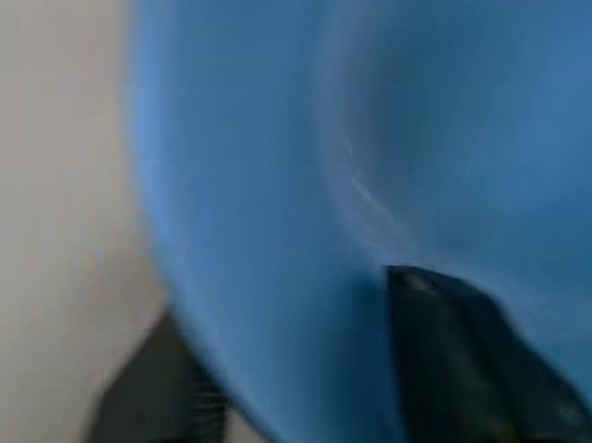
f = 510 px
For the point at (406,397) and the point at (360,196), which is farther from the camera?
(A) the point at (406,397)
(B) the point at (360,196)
B
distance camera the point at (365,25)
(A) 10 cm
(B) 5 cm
A
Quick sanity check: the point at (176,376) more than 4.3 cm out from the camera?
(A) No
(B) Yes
B
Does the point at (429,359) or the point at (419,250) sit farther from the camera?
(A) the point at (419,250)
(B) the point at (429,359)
A
